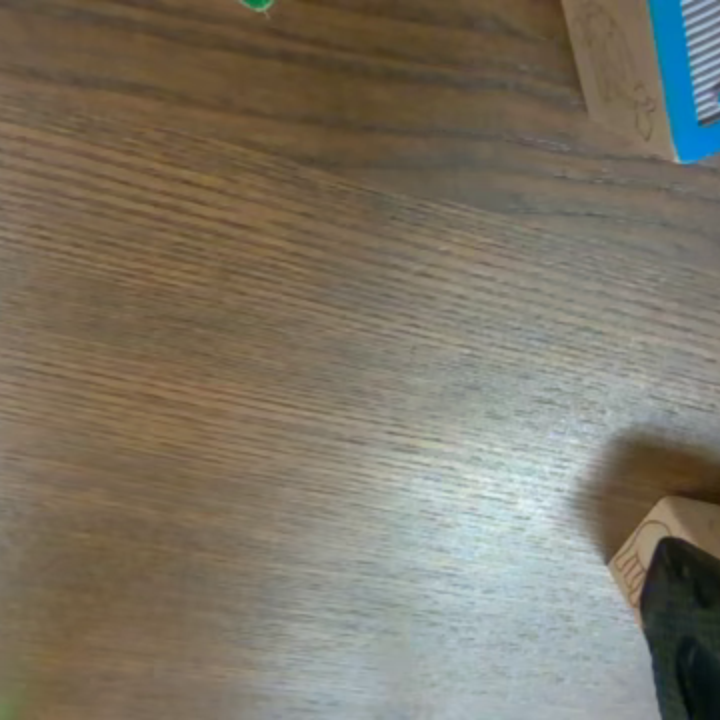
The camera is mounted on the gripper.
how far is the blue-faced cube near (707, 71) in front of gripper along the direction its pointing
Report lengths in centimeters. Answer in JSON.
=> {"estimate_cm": 2.4}
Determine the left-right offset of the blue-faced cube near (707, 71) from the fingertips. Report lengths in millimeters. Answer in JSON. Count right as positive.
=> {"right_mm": 57}
